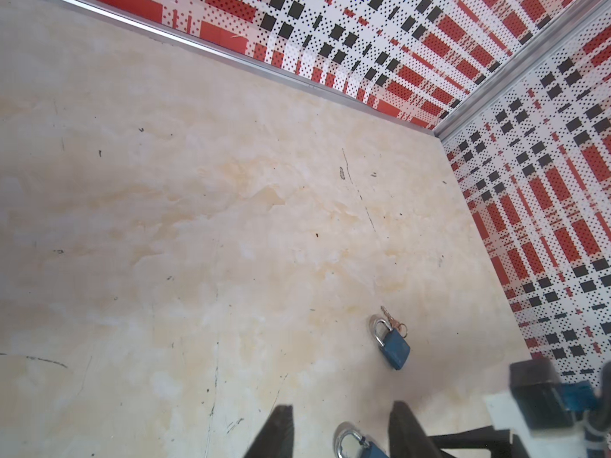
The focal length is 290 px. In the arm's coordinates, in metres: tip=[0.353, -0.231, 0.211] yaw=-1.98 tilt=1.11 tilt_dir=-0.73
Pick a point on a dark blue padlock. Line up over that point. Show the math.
Dark blue padlock: at (393, 345)
Where the gripper would land: (203, 439)
Offset right in the picture ≈ 0.205 m
Offset up in the picture ≈ 0.099 m
Picture right, in the arm's axes = (cos(yaw), sin(yaw)) = (cos(-1.98), sin(-1.98)) = (-0.398, -0.917)
Picture up, in the arm's axes = (-sin(yaw), cos(yaw)) = (0.917, -0.398)
Move = offset right × picture right + offset up × picture up = 0.205 × (-0.398, -0.917) + 0.099 × (0.917, -0.398) = (0.009, -0.227) m
Target = tip + move = (0.353, -0.231) + (0.009, -0.227) = (0.362, -0.458) m
Length of the move = √(0.009² + (-0.227)²) = 0.227 m
Lined up before the move (within 0.02 m)? 0.227 ≥ 0.02, so no
